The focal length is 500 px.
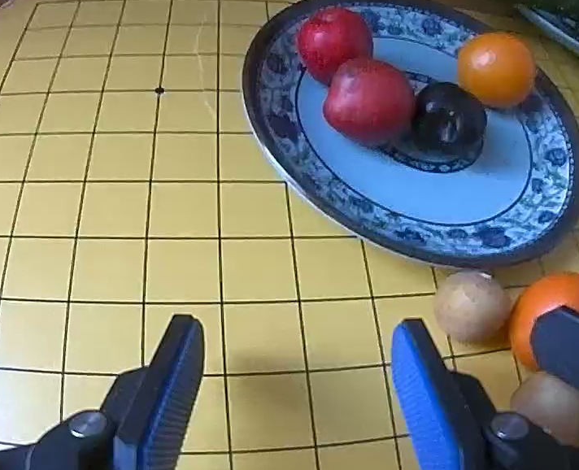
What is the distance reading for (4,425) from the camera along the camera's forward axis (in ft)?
0.386

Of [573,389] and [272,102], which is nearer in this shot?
[573,389]

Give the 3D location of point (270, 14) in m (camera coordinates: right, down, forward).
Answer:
(-0.009, -0.106, 0.223)

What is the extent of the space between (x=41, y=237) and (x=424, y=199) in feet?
0.434

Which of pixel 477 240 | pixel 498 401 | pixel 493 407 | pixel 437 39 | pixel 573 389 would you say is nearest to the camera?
pixel 493 407

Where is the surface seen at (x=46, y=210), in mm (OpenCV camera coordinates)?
(-82, -7, 154)

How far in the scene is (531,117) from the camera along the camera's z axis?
8.06 inches

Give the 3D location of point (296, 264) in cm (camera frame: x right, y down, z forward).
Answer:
(0.2, 0.9, 15.8)

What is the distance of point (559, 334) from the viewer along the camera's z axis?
11.7 centimetres

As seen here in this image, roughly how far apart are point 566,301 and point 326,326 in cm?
7.3

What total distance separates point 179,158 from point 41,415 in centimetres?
9.8

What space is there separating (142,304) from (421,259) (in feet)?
0.278

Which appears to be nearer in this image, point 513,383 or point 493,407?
point 493,407

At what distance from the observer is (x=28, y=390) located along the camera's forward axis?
4.90 inches

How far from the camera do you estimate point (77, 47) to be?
0.195 meters

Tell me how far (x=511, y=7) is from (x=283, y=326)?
0.826ft

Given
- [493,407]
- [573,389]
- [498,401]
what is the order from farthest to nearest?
[498,401], [573,389], [493,407]

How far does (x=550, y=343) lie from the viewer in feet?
0.391

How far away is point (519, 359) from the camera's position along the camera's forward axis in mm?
140

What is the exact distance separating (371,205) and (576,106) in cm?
14.9

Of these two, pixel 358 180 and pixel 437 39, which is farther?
pixel 437 39

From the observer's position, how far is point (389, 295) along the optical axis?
0.157m

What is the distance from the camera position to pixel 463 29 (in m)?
0.222
